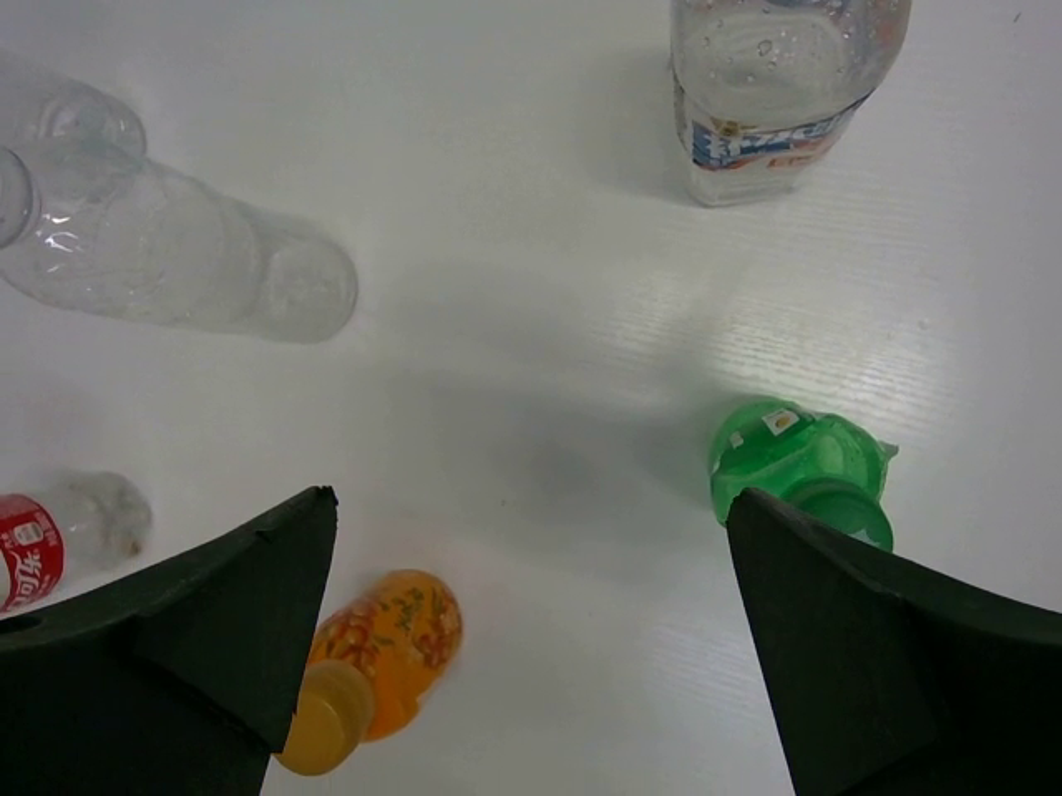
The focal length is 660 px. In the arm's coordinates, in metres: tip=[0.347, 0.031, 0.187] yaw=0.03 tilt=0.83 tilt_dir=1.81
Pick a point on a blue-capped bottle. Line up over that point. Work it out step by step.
Blue-capped bottle: at (775, 75)
Where the gripper would land: (622, 427)
Gap right in the image ≈ 0.058 m
Gap up in the image ≈ 0.111 m
Image right, in the arm's axes = (cos(yaw), sin(yaw)) = (cos(0.03), sin(0.03)) = (1.000, 0.030)
Image up, in the arm's axes = (-sin(yaw), cos(yaw)) = (-0.030, 1.000)
Move = gap right × image right + gap up × image up = 0.058 × (1.000, 0.030) + 0.111 × (-0.030, 1.000) = (0.055, 0.113) m
Target = tip + move = (0.347, 0.031) + (0.055, 0.113) = (0.402, 0.144) m
Length of the move = √(0.055² + 0.113²) = 0.126 m
Lined up already (within 0.02 m)? 0.126 ≥ 0.02, so no
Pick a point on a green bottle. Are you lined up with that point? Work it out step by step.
Green bottle: at (817, 463)
Where the gripper would land: (622, 427)
Gap right in the image ≈ 0.078 m
Gap up in the image ≈ -0.002 m
Image right, in the arm's axes = (cos(yaw), sin(yaw)) = (cos(0.03), sin(0.03)) = (1.000, 0.030)
Image up, in the arm's axes = (-sin(yaw), cos(yaw)) = (-0.030, 1.000)
Move = gap right × image right + gap up × image up = 0.078 × (1.000, 0.030) + (-0.002) × (-0.030, 1.000) = (0.078, 0.000) m
Target = tip + move = (0.347, 0.031) + (0.078, 0.000) = (0.425, 0.031) m
Length of the move = √(0.078² + 0.000²) = 0.078 m
Lined up (within 0.02 m)? 0.078 ≥ 0.02, so no
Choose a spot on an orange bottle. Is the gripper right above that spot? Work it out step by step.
Orange bottle: at (382, 650)
Where the gripper would land: (622, 427)
Gap right in the image ≈ -0.103 m
Gap up in the image ≈ -0.098 m
Image right, in the arm's axes = (cos(yaw), sin(yaw)) = (cos(0.03), sin(0.03)) = (1.000, 0.030)
Image up, in the arm's axes = (-sin(yaw), cos(yaw)) = (-0.030, 1.000)
Move = gap right × image right + gap up × image up = -0.103 × (1.000, 0.030) + (-0.098) × (-0.030, 1.000) = (-0.100, -0.101) m
Target = tip + move = (0.347, 0.031) + (-0.100, -0.101) = (0.247, -0.070) m
Length of the move = √((-0.100)² + (-0.101)²) = 0.142 m
Lined up (within 0.02 m)? 0.142 ≥ 0.02, so no
